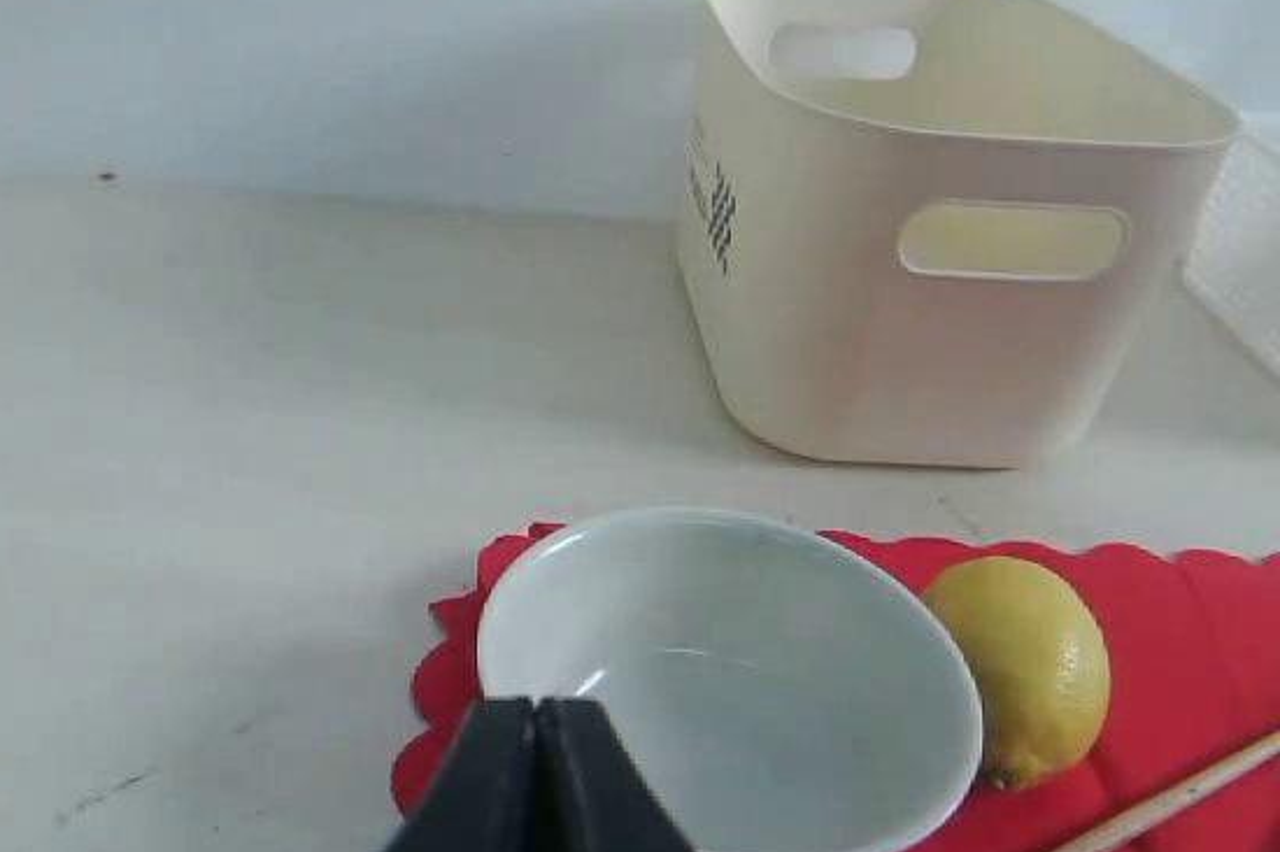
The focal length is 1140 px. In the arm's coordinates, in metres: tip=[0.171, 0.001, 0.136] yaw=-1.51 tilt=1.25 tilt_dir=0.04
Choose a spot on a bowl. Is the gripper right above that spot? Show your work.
Bowl: pixel (745, 671)
Going straight down, the gripper lands: below the image
Gap right in the image ≈ 0.074 m
Gap up in the image ≈ 0.161 m
Image right, in the arm's axes = (cos(yaw), sin(yaw)) = (cos(-1.51), sin(-1.51)) = (0.061, -0.998)
Image up, in the arm's axes = (-sin(yaw), cos(yaw)) = (0.998, 0.061)
Move = gap right × image right + gap up × image up = 0.074 × (0.061, -0.998) + 0.161 × (0.998, 0.061) = (0.165, -0.064) m
New position = tip + move = (0.171, 0.001) + (0.165, -0.064) = (0.336, -0.063) m
Distance to move = √(0.165² + (-0.064)²) = 0.177 m
Lined up (within 0.02 m)? 0.177 ≥ 0.02, so no
